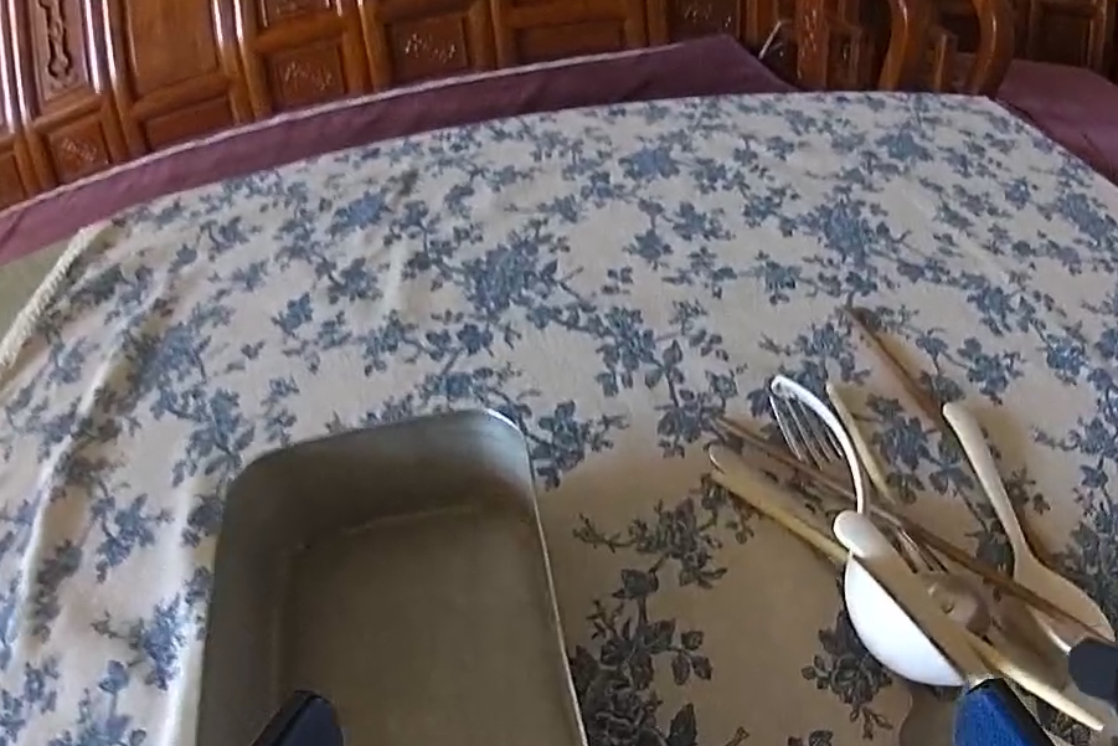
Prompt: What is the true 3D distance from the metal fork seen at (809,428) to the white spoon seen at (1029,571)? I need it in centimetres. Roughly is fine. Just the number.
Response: 12

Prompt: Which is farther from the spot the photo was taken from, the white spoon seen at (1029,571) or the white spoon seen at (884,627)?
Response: white spoon seen at (1029,571)

